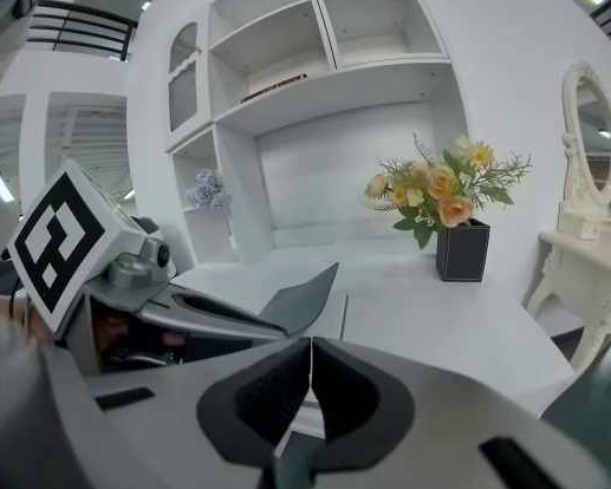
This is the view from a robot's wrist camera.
depth from camera for pixel (x=227, y=274)
Tell me briefly. Answer: Around 0.581 m.
How much distance separates the camera from pixel (x=317, y=163)? Answer in a sentence. Answer: It's about 0.670 m away.
what depth is the dark square vase at
Tell me briefly. Answer: Depth: 0.279 m.
